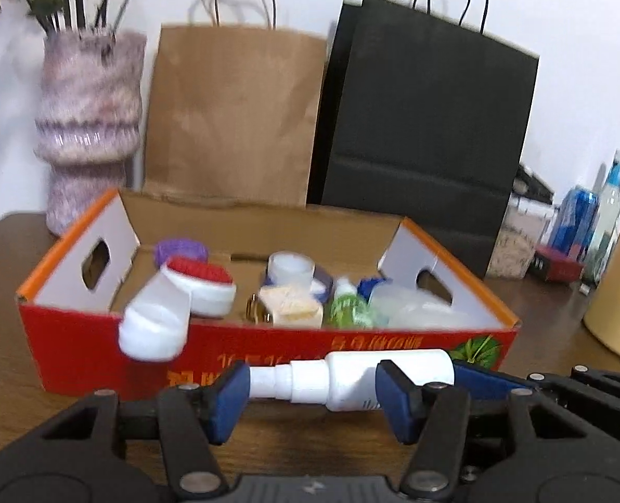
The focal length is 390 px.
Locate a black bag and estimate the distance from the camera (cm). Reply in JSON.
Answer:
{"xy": [426, 144], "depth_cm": 42.6}

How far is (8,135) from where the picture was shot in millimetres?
419

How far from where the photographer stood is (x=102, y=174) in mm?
387

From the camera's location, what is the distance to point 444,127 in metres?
0.42

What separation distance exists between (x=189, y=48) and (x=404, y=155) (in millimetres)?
283

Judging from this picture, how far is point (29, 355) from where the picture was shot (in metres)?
0.22

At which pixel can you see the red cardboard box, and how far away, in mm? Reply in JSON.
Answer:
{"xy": [82, 342], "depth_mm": 181}

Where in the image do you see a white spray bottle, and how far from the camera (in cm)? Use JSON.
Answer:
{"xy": [349, 379], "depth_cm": 15.3}

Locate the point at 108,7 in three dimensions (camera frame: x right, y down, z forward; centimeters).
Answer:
(-26.3, -32.4, 38.4)

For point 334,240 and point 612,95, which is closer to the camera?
point 334,240

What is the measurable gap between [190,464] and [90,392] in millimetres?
182

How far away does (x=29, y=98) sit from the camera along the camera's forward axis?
0.41m

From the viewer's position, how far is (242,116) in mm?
418

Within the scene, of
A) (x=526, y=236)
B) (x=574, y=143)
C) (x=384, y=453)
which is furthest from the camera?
(x=574, y=143)

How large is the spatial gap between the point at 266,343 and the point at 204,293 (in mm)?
53

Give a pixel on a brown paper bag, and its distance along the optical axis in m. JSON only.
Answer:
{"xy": [234, 119], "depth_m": 0.419}

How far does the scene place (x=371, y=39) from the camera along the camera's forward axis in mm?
372

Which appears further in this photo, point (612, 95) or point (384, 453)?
point (612, 95)

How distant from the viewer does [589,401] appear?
12.2cm

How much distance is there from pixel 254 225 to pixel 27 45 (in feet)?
1.41

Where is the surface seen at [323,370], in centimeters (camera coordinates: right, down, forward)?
(0.6, 5.0, 15.7)
